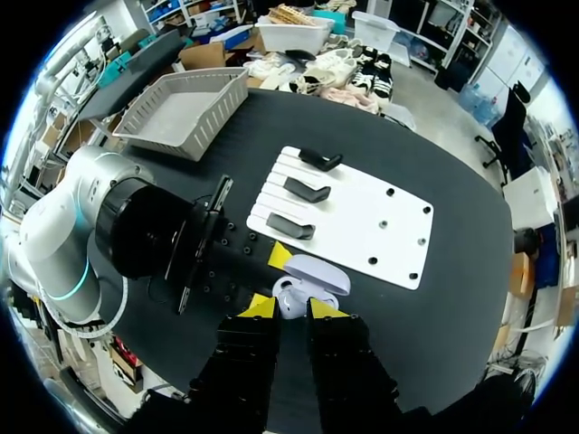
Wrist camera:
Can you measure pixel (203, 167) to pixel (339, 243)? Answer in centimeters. 28.6 centimeters.
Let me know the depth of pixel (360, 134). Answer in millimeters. 335 millimeters.
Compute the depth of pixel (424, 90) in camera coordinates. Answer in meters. 1.441 meters.
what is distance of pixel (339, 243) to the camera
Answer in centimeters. 27.8 centimeters.
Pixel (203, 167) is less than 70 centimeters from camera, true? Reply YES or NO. YES.
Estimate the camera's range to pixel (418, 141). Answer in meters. 0.331 meters.
